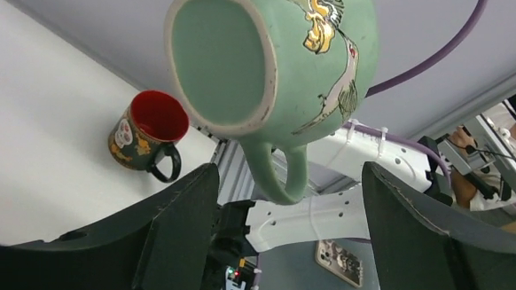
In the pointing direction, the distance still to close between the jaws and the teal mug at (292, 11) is twenty-two millimetres.
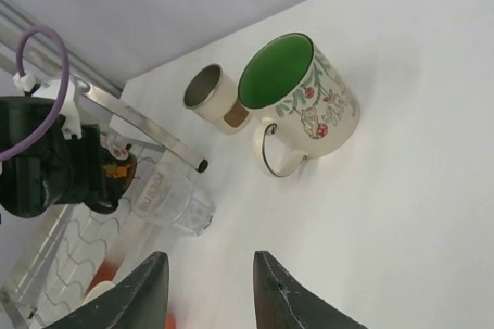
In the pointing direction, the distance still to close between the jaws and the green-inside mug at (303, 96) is two hundred eighty-five millimetres.
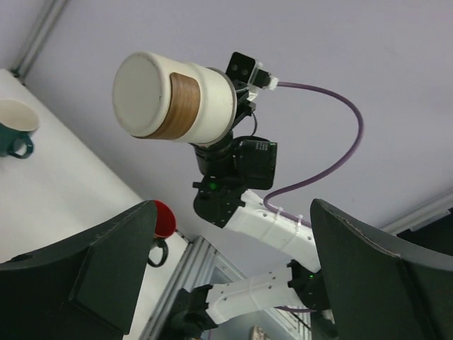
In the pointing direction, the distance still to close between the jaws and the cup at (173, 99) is eighty-six millimetres.
